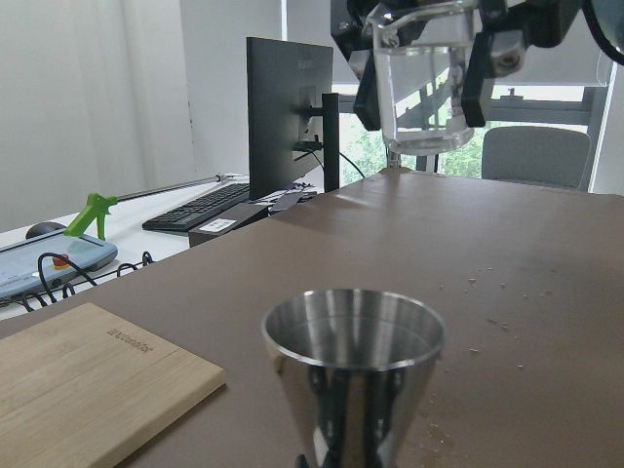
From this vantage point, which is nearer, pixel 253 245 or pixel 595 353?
pixel 595 353

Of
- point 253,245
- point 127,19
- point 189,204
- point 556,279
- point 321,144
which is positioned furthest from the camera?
point 127,19

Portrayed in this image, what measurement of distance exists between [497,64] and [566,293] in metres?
0.509

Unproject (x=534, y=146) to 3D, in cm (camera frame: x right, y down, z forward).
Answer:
(102.7, -41.5, 209.3)

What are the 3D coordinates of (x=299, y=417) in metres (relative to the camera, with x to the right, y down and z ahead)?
(-0.006, 0.083, 0.206)

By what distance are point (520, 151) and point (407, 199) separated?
4.409 feet

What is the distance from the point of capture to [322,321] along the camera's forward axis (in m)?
0.245

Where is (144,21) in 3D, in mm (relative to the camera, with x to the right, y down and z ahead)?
(-832, -1065, 2244)

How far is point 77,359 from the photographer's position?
0.454 meters

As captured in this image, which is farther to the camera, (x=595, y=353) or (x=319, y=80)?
(x=319, y=80)

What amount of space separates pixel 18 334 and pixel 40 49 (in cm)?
233.9

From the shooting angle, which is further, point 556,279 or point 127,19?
point 127,19

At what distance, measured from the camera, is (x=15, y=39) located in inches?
86.32

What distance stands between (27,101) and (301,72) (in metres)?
1.899

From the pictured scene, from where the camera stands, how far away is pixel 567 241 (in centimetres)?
80.1

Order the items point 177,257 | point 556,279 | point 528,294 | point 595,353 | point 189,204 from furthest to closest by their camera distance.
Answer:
point 189,204 → point 177,257 → point 556,279 → point 528,294 → point 595,353

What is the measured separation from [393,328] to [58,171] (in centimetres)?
268.5

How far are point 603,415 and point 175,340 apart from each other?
0.432 meters

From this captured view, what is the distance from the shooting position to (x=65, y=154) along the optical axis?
249.6cm

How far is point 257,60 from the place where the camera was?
86.6cm

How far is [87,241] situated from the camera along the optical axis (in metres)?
1.006

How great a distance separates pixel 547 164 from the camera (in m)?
2.069

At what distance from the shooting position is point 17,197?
2.324m
